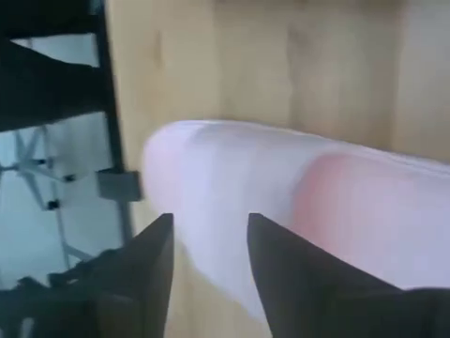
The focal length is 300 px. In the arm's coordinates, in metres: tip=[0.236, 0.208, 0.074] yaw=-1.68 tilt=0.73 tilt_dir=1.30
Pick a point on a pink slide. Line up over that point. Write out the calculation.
Pink slide: at (389, 207)
Going straight down, the gripper lands at: (305, 174)
Offset right in the image ≈ 0.044 m
Offset up in the image ≈ -0.007 m
Image right, in the arm's axes = (cos(yaw), sin(yaw)) = (cos(-1.68), sin(-1.68)) = (-0.109, -0.994)
Image up, in the arm's axes = (-sin(yaw), cos(yaw)) = (0.994, -0.109)
Move = offset right × image right + offset up × image up = 0.044 × (-0.109, -0.994) + (-0.007) × (0.994, -0.109) = (-0.012, -0.043) m
Target = tip + move = (0.236, 0.208) + (-0.012, -0.043) = (0.224, 0.165) m
Distance to move = √((-0.012)² + (-0.043)²) = 0.045 m
Lined up before the move (within 0.02 m)? 0.045 ≥ 0.02, so no
